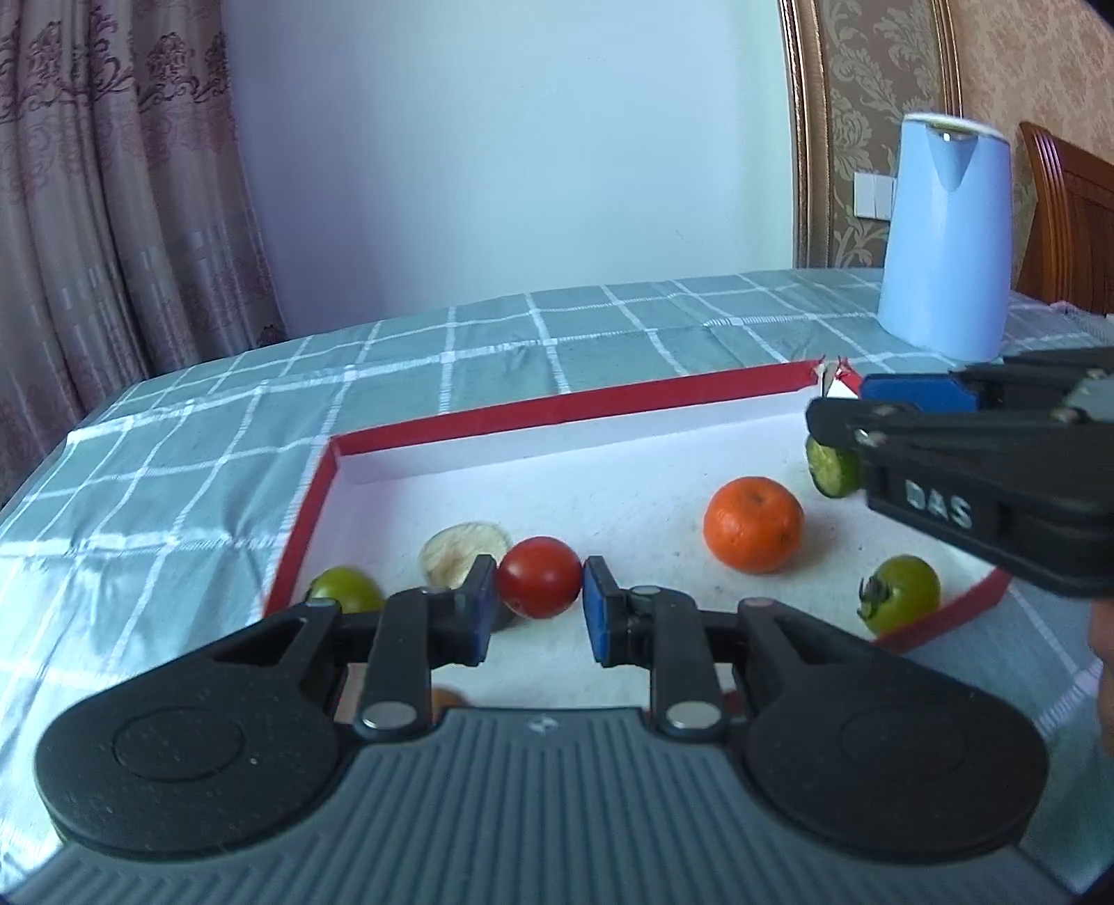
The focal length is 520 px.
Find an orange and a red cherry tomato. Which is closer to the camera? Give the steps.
Orange: pixel (752, 520), depth ≈ 20.2 cm
Red cherry tomato: pixel (539, 576), depth ≈ 14.2 cm
Comparison: 14.2 < 20.2
Answer: red cherry tomato
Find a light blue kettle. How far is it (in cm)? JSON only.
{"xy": [949, 253], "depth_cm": 34.9}
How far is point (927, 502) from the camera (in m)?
0.097
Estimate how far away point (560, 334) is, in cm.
48.0
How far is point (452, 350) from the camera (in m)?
0.476
